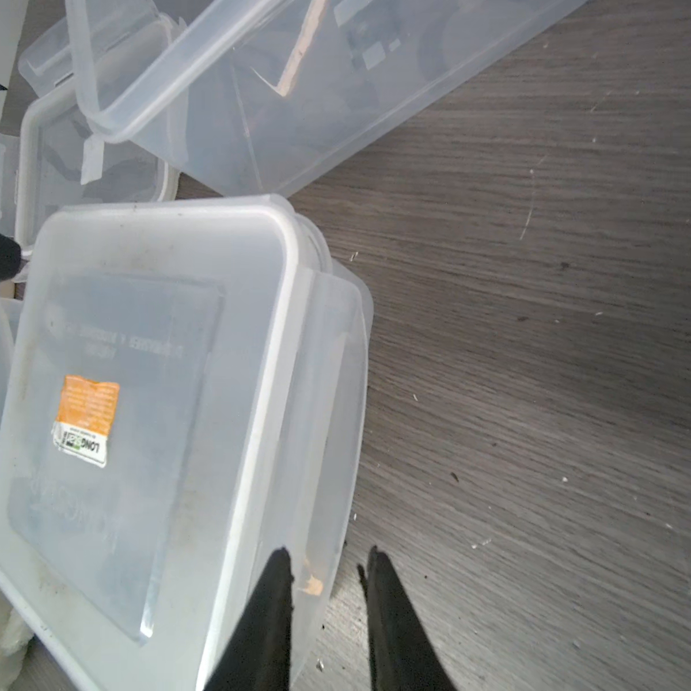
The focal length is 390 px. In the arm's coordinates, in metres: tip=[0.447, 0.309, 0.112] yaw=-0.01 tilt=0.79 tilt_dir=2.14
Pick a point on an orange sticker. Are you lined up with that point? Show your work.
Orange sticker: at (88, 413)
Going straight down, the gripper lands at: (445, 503)
Error right in the picture ~ -0.126 m
Error up in the picture ~ 0.035 m
Picture right, in the arm's axes = (cos(yaw), sin(yaw)) = (cos(-0.01), sin(-0.01)) = (1.000, -0.010)
Picture up, in the arm's axes = (-sin(yaw), cos(yaw)) = (0.010, 1.000)
Move = error right * picture right + error up * picture up = -0.126 * (1.000, -0.010) + 0.035 * (0.010, 1.000) = (-0.126, 0.036) m
New position = tip + move = (0.447, 0.309) + (-0.126, 0.036) = (0.321, 0.345) m
Length of the move = sqrt((-0.126)**2 + 0.036**2) = 0.131 m
Lined up (within 0.02 m)? 0.131 >= 0.02, so no
